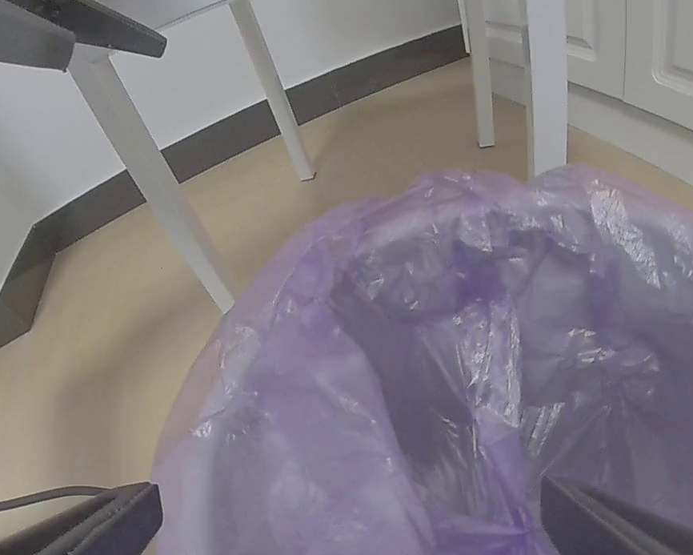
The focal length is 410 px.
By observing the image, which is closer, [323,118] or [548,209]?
[548,209]

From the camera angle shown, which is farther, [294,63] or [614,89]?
[294,63]

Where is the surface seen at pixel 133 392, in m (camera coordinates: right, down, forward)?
(-0.284, 0.152, 0.503)

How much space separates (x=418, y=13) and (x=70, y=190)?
0.932m

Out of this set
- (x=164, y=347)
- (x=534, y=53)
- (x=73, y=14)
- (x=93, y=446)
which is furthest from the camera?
(x=164, y=347)

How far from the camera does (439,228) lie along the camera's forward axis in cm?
18.4

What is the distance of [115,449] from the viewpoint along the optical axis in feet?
1.451

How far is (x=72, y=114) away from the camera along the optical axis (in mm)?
753

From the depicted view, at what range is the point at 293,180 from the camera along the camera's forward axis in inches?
30.36

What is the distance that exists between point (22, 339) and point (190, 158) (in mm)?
536

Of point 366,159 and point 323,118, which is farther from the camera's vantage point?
point 323,118

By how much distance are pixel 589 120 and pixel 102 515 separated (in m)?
0.759

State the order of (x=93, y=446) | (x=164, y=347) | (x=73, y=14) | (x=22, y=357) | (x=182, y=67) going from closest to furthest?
(x=73, y=14), (x=93, y=446), (x=164, y=347), (x=22, y=357), (x=182, y=67)

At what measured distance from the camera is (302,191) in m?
0.734

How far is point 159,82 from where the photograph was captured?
2.624 ft

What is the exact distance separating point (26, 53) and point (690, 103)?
62.7 cm

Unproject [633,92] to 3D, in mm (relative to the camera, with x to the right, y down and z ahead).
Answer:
(401, -259, 481)

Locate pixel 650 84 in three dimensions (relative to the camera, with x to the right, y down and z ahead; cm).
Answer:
(40.5, -25.7, 44.5)

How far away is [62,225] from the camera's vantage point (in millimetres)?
872

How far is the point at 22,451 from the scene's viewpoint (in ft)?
1.579

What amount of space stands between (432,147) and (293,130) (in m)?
0.249

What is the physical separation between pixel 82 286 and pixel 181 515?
2.619 feet

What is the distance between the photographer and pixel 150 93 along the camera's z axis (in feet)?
2.643
